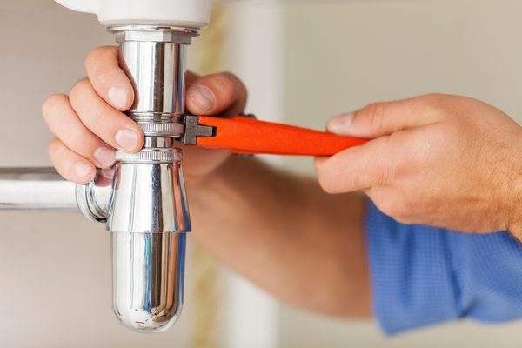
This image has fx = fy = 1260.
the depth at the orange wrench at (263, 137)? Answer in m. Around 1.066 metres.
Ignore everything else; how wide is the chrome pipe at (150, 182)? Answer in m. Around 0.055 metres.
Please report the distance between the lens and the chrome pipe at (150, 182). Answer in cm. Around 101.1 centimetres.
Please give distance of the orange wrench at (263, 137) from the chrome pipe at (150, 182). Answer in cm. Around 11.2 centimetres.
